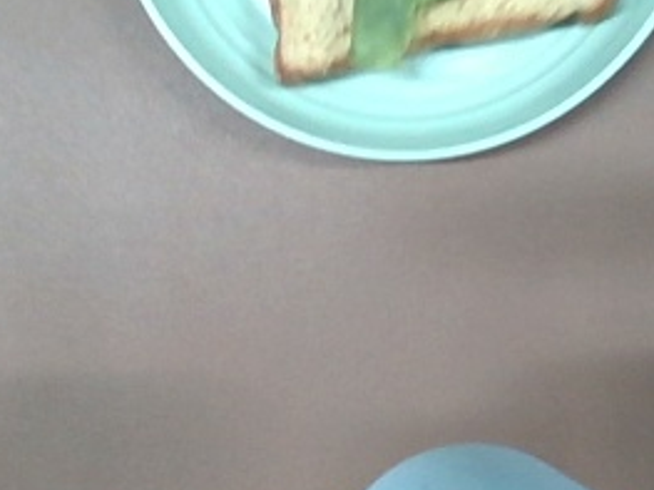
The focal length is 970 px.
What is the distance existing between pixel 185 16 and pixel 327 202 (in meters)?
0.080

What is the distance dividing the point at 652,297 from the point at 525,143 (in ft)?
0.242

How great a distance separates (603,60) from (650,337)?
0.103m

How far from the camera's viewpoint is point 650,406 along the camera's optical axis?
0.355 meters

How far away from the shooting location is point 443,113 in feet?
1.128

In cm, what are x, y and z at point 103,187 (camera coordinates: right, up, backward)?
(-8.3, 2.0, -36.9)

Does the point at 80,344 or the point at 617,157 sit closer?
the point at 617,157

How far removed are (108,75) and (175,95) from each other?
0.084ft

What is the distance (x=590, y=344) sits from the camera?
355 mm

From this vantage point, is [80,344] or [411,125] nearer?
[411,125]

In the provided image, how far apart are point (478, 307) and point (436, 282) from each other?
0.018 metres

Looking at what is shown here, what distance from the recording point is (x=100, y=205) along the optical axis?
1.211ft

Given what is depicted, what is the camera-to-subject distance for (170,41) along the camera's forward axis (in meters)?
0.336

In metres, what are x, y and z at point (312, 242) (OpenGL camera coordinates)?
(-0.005, 0.000, -0.362)

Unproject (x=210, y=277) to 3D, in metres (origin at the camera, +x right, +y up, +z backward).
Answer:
(-0.044, -0.013, -0.367)

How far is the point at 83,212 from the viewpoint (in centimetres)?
37.0

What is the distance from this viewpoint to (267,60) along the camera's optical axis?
34.6cm

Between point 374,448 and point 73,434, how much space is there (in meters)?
0.119

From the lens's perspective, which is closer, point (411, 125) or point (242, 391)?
point (411, 125)

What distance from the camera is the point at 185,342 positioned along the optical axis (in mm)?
370

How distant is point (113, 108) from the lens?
36.6cm
